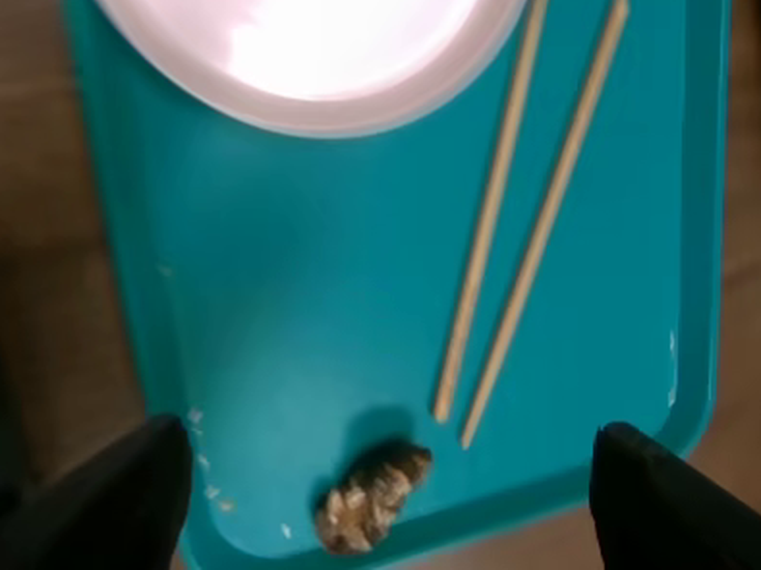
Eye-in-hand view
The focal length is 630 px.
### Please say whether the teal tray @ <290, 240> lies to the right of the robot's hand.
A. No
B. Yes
A. No

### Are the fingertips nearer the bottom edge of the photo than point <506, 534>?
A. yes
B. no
B. no

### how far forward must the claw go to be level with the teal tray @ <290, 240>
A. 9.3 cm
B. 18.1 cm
B. 18.1 cm

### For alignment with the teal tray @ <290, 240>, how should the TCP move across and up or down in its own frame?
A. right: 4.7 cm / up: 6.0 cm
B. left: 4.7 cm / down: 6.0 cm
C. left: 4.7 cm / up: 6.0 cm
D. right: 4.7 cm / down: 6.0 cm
B. left: 4.7 cm / down: 6.0 cm

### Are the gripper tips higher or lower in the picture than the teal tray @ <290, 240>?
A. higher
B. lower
B. lower

